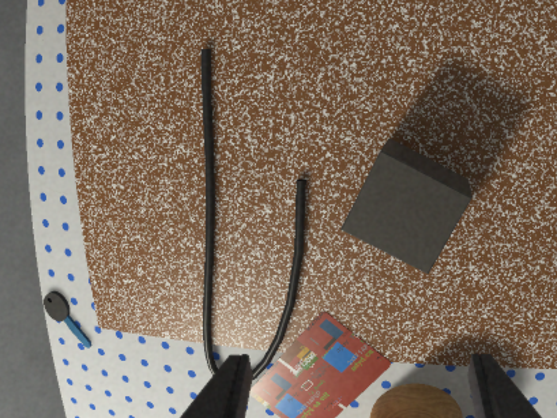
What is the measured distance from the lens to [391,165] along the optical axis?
23.8 cm

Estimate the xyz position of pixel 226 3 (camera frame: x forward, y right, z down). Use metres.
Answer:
(0.282, -0.031, -0.113)

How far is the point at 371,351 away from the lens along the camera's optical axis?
12.26 inches

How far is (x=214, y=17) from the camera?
0.939ft

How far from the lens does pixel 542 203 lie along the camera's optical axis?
260 mm

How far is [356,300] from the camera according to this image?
30.6cm

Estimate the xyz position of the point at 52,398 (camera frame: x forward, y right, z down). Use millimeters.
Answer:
(765, -364, 290)

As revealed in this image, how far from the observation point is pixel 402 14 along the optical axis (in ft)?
0.84

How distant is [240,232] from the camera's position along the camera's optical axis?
0.32 metres

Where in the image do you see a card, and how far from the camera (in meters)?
[319,375], 0.326 meters

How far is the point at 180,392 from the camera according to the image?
366 mm

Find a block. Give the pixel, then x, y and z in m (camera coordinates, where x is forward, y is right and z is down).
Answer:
[407,206], at (0.241, 0.059, -0.001)

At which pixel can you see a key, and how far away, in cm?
(61, 313), 37.5 cm
